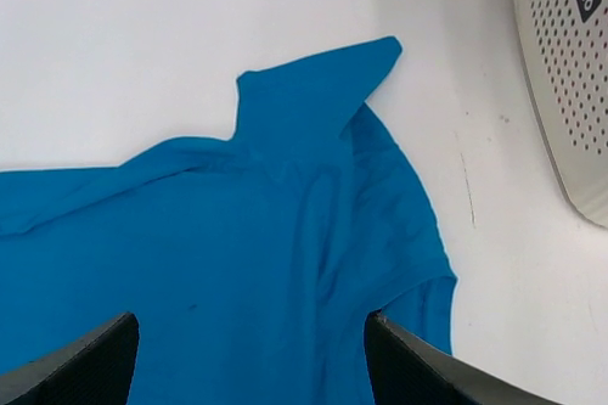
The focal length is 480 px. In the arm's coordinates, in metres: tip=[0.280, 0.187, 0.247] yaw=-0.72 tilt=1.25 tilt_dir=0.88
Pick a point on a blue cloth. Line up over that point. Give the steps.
Blue cloth: at (252, 248)
Spot straight below the gripper: (282, 393)
Error right in the picture: about -0.023 m
Error up in the picture: about 0.117 m
Picture right, in the arm's axes = (cos(yaw), sin(yaw)) = (cos(-0.72), sin(-0.72)) = (0.752, -0.659)
Picture up, in the arm's axes = (-sin(yaw), cos(yaw)) = (0.659, 0.752)
Move = error right * picture right + error up * picture up = -0.023 * (0.752, -0.659) + 0.117 * (0.659, 0.752) = (0.060, 0.103) m
New position = tip + move = (0.280, 0.187) + (0.060, 0.103) = (0.340, 0.290) m
Length of the move = sqrt(0.060^2 + 0.103^2) = 0.119 m
Lined up to begin with (within 0.02 m)? 0.119 >= 0.02, so no
